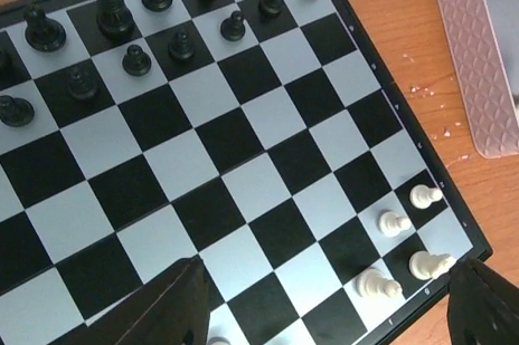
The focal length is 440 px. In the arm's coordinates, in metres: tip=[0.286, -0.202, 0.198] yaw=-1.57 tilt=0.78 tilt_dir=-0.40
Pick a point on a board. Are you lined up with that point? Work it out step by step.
Board: pixel (194, 150)
Where the gripper would land if lowered straight down: (224, 266)
Offset right in the picture ~ -0.022 m
Offset up in the picture ~ 0.065 m
Picture right, in the arm's axes = (cos(yaw), sin(yaw)) = (cos(-1.57), sin(-1.57)) = (0.001, -1.000)
Picture up, in the arm's axes = (-sin(yaw), cos(yaw)) = (1.000, 0.001)
Move = offset right * picture right + offset up * picture up = -0.022 * (0.001, -1.000) + 0.065 * (1.000, 0.001) = (0.065, 0.022) m
New position = tip + move = (0.286, -0.202) + (0.065, 0.022) = (0.351, -0.180) m
Distance to move = sqrt(0.065**2 + 0.022**2) = 0.069 m
Lined up (within 0.02 m)? 0.069 >= 0.02, so no
